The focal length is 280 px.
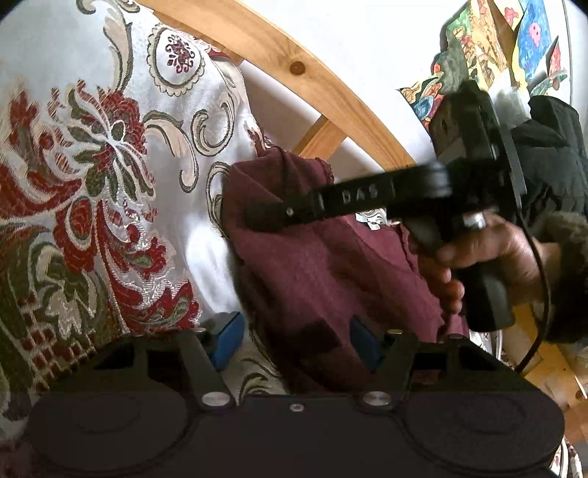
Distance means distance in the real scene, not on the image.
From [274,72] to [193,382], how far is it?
0.31 meters

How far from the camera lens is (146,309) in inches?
4.11

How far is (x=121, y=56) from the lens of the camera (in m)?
0.10

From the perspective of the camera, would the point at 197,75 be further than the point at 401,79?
No

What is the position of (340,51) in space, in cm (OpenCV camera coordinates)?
(6.5, -30.1, 32.5)

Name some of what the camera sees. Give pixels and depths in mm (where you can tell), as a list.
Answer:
- wooden bed rail (294,70): 266 mm
- dark jacket sleeve (551,154)
- maroon sweater (323,265)

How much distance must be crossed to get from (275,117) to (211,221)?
0.658ft

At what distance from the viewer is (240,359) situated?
0.14 meters

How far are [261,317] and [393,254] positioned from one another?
0.28 metres

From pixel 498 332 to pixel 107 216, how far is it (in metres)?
0.70

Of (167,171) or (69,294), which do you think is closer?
(69,294)

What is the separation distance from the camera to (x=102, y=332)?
3.02 inches

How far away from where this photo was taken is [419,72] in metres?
0.40

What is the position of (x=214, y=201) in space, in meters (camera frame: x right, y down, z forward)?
(-0.064, -0.040, 0.204)

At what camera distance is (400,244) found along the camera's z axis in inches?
17.34

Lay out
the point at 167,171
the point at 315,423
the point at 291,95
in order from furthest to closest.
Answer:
the point at 291,95, the point at 167,171, the point at 315,423

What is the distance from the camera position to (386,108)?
43.3 centimetres

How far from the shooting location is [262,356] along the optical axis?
0.15 meters
